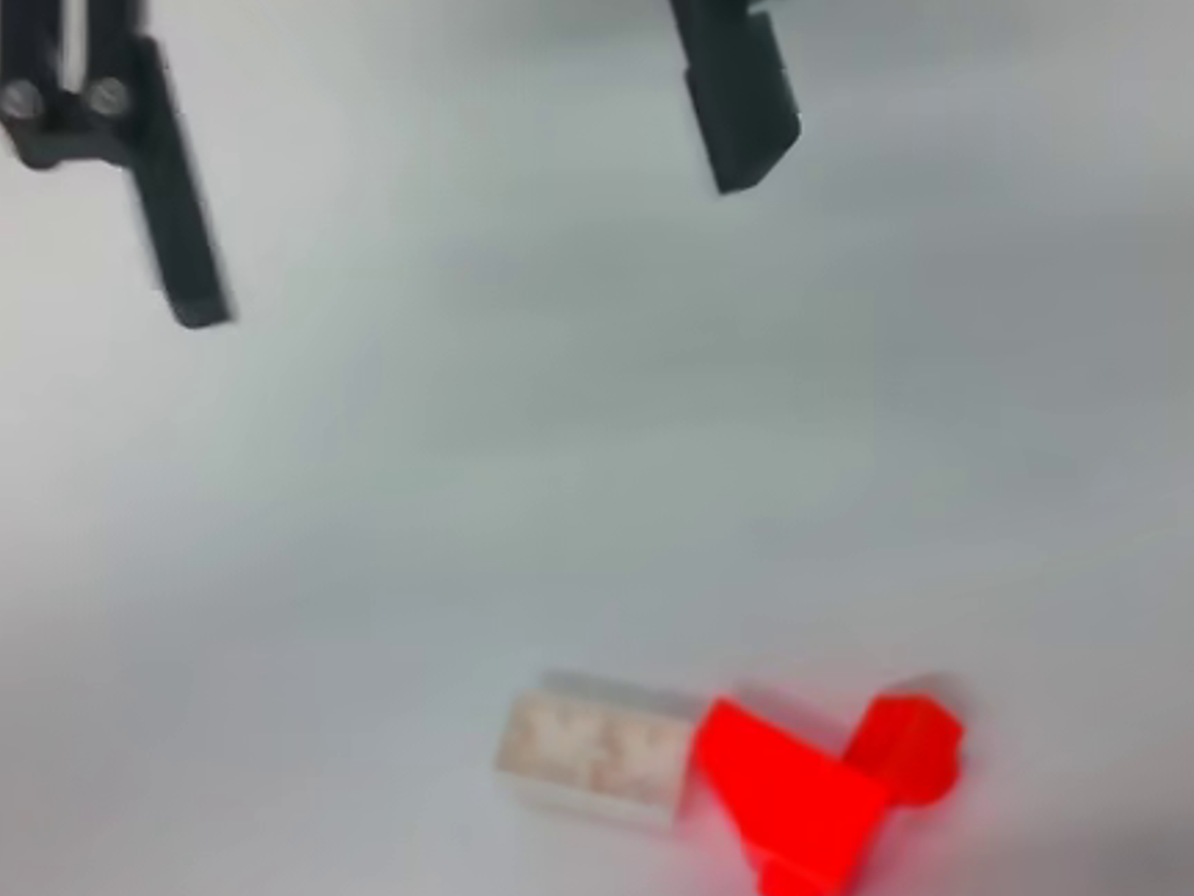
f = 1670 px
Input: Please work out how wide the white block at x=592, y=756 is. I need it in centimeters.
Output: about 1.8 cm
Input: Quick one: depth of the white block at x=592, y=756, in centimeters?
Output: about 27.0 cm
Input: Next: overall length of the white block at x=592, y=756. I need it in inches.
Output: about 1.2 in
